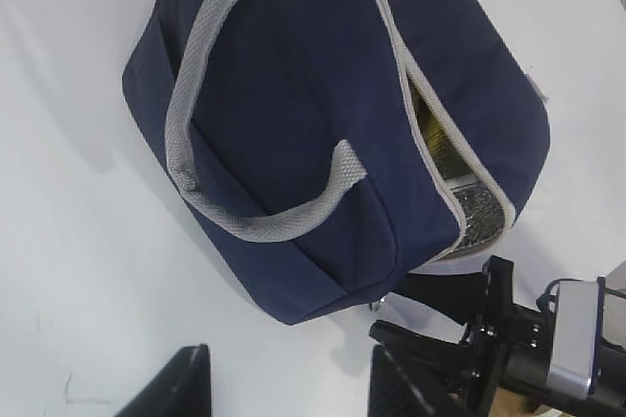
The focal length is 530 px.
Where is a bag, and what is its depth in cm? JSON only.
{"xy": [348, 144], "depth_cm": 25.1}
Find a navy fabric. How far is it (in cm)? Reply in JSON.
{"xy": [302, 75], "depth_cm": 26.0}
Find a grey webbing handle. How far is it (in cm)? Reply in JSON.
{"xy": [285, 225], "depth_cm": 28.1}
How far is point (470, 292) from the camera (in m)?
0.356
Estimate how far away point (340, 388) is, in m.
0.450
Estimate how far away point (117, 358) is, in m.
0.392
